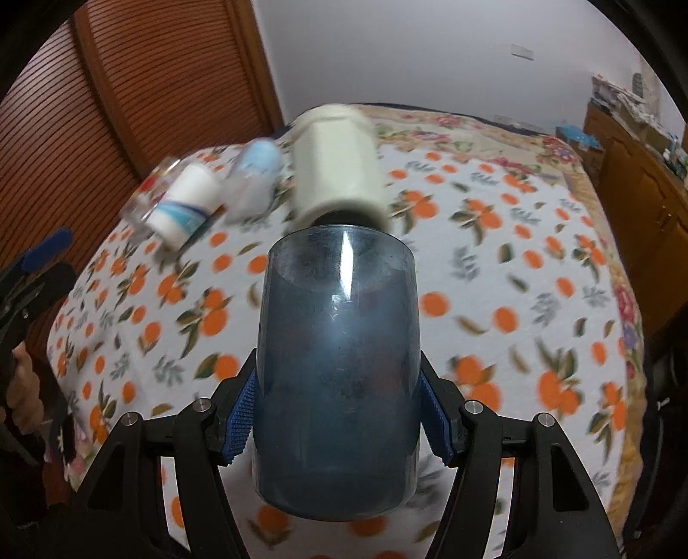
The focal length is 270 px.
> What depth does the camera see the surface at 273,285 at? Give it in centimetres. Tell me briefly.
Depth: 9.3 centimetres.
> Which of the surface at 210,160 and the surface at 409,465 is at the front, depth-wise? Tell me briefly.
Looks like the surface at 409,465.
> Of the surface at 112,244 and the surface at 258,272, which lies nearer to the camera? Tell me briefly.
The surface at 258,272 is the nearer one.
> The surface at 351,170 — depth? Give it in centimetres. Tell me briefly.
It's 16.7 centimetres away.
